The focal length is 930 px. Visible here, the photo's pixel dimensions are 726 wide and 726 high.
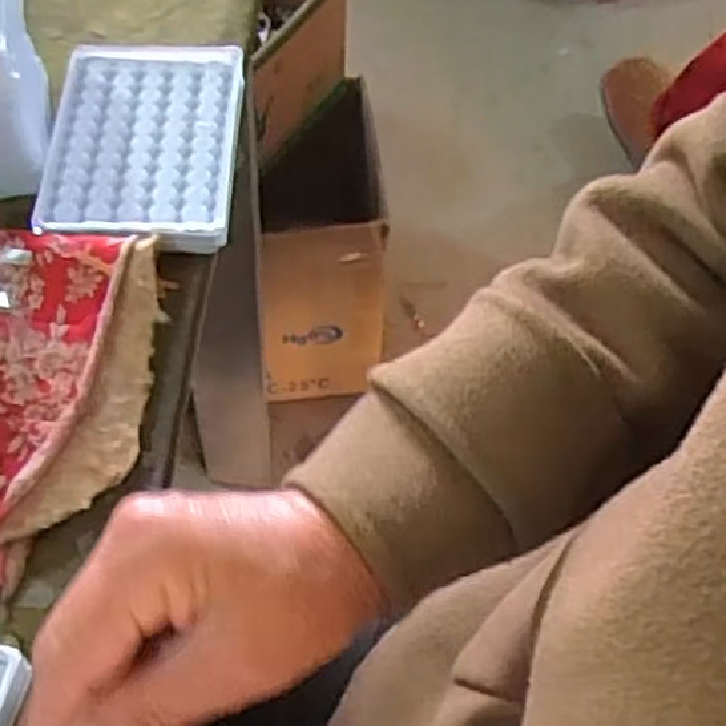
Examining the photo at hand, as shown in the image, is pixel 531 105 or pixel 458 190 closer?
pixel 458 190

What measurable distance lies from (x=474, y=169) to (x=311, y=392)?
509mm

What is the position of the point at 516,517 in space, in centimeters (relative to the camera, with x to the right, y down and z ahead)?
(5.0, 5.1, 31.1)

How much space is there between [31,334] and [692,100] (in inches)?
43.30

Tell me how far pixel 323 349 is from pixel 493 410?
2.778 ft

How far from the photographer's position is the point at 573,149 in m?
1.58

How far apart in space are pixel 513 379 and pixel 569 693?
11.0 cm

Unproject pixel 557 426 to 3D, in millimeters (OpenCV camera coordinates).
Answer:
(62, 20, 306)

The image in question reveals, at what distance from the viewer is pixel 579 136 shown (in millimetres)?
1621

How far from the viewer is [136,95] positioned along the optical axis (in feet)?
1.59

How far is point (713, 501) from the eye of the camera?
19.9 cm

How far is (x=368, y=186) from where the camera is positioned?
1.27m

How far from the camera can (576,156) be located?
61.05 inches

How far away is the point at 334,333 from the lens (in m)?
1.12

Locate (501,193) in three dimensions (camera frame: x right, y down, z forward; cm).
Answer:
(21.4, -26.3, 146.8)

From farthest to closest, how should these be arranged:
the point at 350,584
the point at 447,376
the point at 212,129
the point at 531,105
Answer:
1. the point at 531,105
2. the point at 212,129
3. the point at 447,376
4. the point at 350,584

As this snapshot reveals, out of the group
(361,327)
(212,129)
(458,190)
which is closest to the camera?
(212,129)

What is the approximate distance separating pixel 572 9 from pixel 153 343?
157.2 cm

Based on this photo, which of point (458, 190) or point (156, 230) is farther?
point (458, 190)

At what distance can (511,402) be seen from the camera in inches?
11.86

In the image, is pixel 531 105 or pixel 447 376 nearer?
pixel 447 376

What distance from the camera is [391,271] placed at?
1356mm

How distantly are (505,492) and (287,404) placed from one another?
0.92 meters
